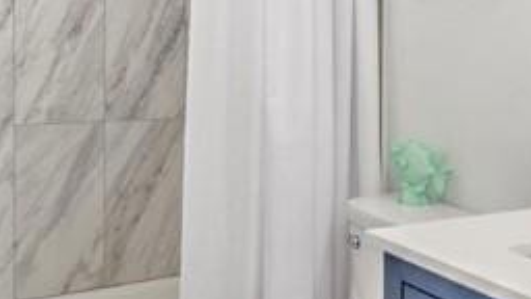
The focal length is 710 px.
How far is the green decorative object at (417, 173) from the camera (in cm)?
188.8
